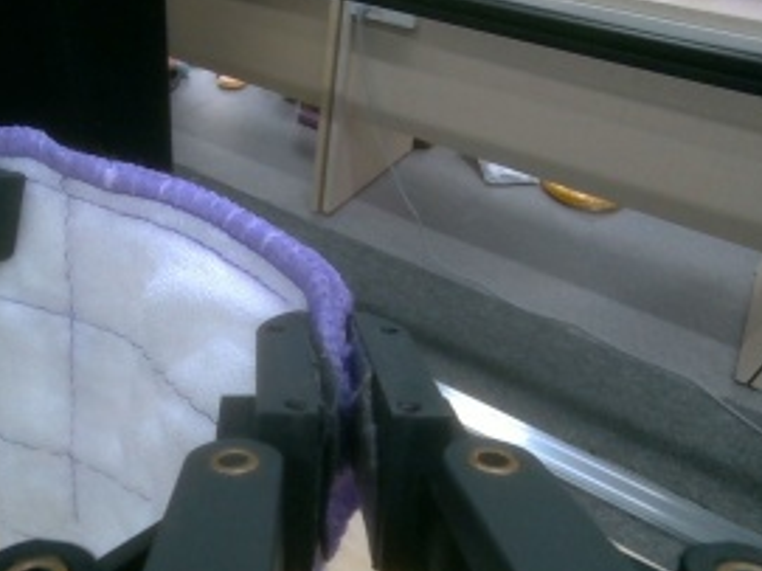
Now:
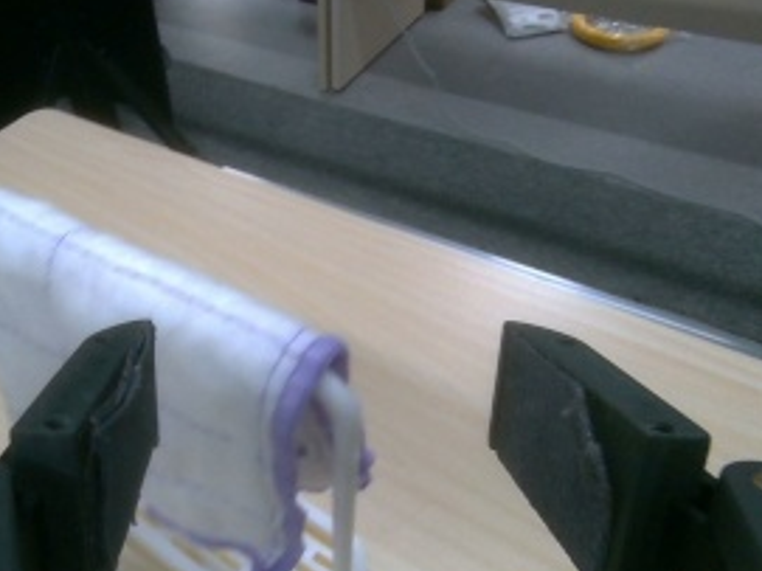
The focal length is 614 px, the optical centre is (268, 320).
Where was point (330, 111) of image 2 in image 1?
[319, 232]
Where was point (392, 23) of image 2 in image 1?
[382, 159]
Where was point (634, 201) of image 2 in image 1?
[592, 353]
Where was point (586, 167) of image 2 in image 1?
[550, 315]
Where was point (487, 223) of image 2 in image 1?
[458, 360]
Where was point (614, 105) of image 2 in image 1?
[578, 259]
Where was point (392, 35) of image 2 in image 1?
[381, 168]
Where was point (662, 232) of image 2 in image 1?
[616, 386]
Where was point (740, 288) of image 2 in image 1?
[685, 449]
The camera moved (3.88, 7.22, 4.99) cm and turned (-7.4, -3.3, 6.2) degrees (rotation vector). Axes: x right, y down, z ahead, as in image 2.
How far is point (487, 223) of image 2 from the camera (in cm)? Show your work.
Same point in image 1: (458, 360)
Lens distortion: small
Corrected for the turn = (458, 360) rotated by (7.4, 3.3, -6.2) degrees = (497, 258)
Shift in y = 258 - 223 = 35 px
Pixels from centre = 258 - 320 = -62 px
Depth = (focal length · move down - pixels from centre · move ahead) / shift = (614 · 7.22 - (-62) · 4.99) / 35 = (4433.08 - (-309.38)) / 35 = 4742.46 / 35 = 135.5 cm
